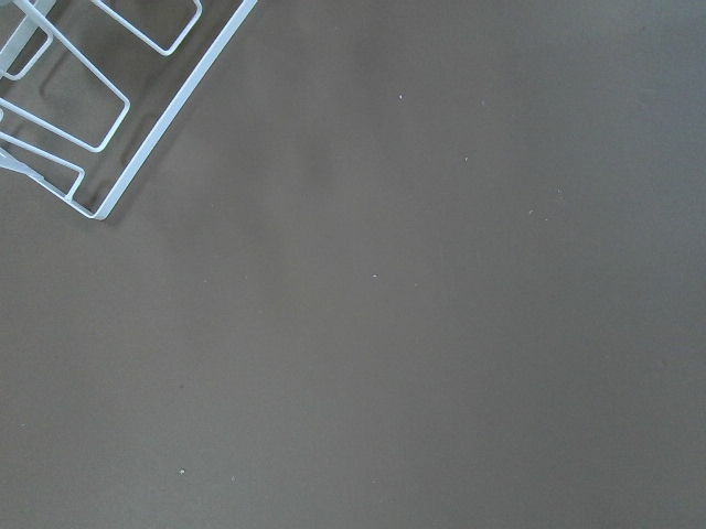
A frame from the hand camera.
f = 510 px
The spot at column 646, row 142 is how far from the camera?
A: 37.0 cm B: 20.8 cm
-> A
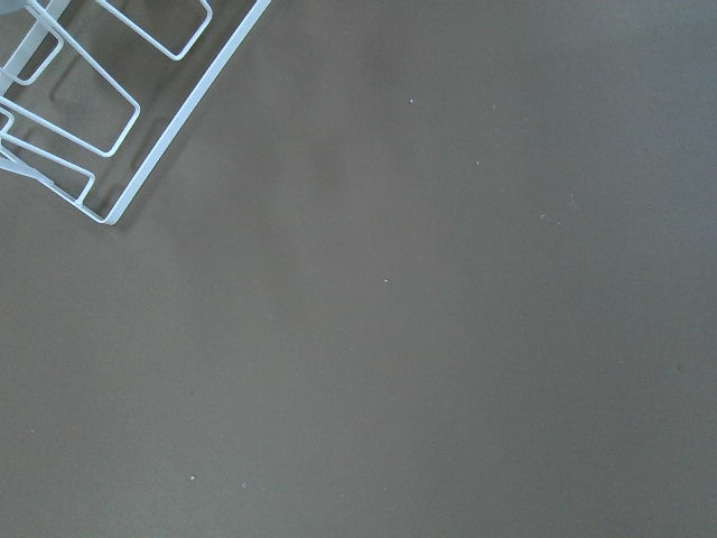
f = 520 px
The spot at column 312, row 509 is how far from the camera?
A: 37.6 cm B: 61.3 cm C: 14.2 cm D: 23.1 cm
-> A
